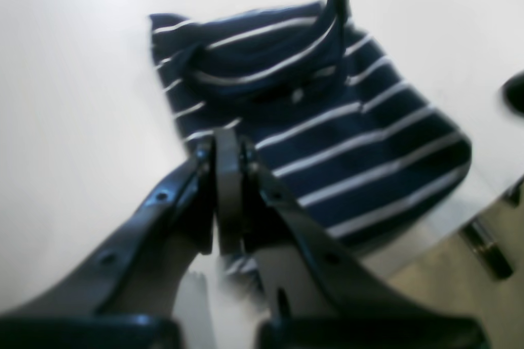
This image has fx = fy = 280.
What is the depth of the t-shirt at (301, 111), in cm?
23.3
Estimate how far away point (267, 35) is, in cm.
25.0
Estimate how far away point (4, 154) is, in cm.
20.0
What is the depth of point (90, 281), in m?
0.055
